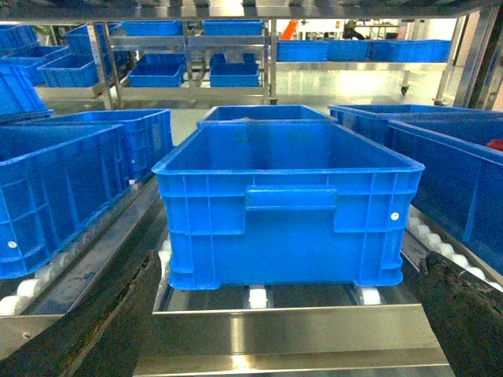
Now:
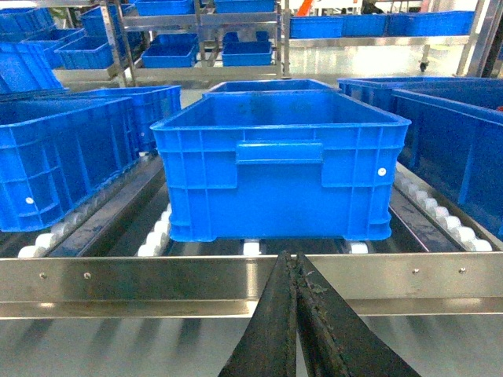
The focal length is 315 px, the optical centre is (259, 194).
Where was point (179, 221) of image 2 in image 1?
[181, 268]
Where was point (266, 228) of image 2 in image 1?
[274, 274]
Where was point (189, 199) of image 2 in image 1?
[192, 245]
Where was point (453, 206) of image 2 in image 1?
[457, 243]
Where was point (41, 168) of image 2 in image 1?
[26, 208]
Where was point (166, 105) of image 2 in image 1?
[156, 130]
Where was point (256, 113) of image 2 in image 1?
[252, 142]
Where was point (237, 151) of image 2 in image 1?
[247, 197]
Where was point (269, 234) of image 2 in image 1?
[276, 280]
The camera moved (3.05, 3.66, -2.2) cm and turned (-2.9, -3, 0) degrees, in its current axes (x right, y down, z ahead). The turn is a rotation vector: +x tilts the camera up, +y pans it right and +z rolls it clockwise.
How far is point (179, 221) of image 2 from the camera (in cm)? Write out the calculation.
In image 1: (181, 268)
Lens distortion: small
With the camera's turn undone = (181, 268) rotated by (2.9, 3, 0) degrees = (199, 251)
Shift in y = 251 - 221 = 30 px
Pixels from centre = 251 - 194 = 57 px
Depth = (focal length × move down - pixels from centre × move ahead) / shift = (315 × 3.66 - 57 × (-2.2)) / 30 = (1152.9 - (-125.4)) / 30 = 1278.3 / 30 = 42.6 cm
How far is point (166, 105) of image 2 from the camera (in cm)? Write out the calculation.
In image 1: (156, 130)
Lens distortion: small
With the camera's turn undone = (156, 130) rotated by (2.9, 3, 0) degrees = (173, 114)
Shift in y = 114 - 105 = 9 px, too small to triangulate
Depth by eye ≈ 100.6 cm
